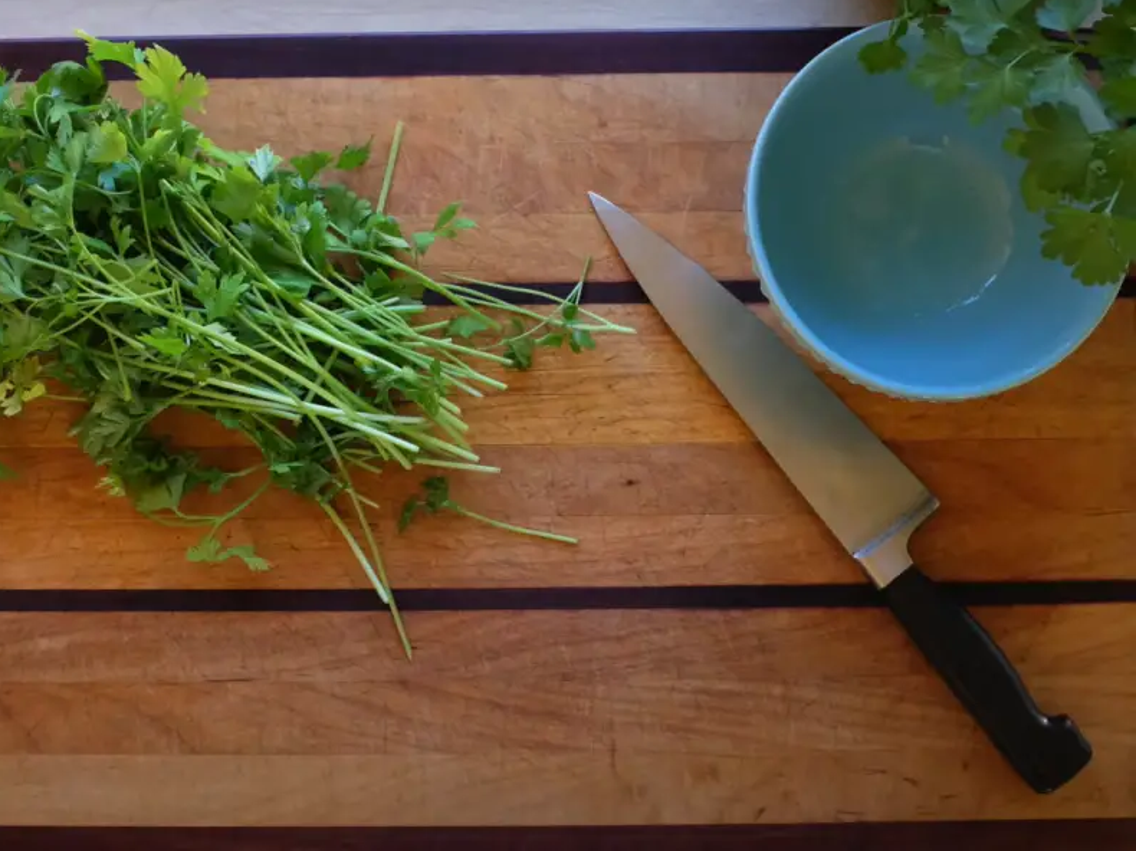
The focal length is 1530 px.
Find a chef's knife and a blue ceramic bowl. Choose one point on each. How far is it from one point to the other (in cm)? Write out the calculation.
Chef's knife: at (846, 493), depth ≈ 65.5 cm
Blue ceramic bowl: at (905, 236), depth ≈ 67.9 cm
Offset across the image ≈ 11.8 cm
Depth offset = 67.9 − 65.5 = 2.4 cm
Distance = √(offset across the image² + depth offset²) = √(11.8² + 2.4²) = 12.0 cm
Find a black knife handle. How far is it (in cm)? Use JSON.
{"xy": [988, 683], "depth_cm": 64.3}
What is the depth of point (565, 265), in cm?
67.6
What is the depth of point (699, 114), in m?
0.675
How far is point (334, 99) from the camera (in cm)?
68.2
